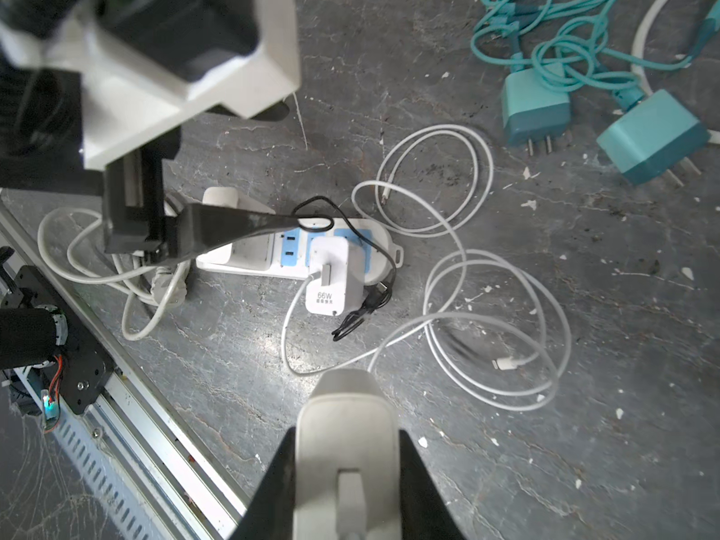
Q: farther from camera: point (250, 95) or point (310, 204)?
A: It's point (310, 204).
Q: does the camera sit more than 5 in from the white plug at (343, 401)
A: no
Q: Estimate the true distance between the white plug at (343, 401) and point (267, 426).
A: 10 in or so.
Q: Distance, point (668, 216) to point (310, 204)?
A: About 11 in apart.
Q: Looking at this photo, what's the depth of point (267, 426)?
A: 11 in.
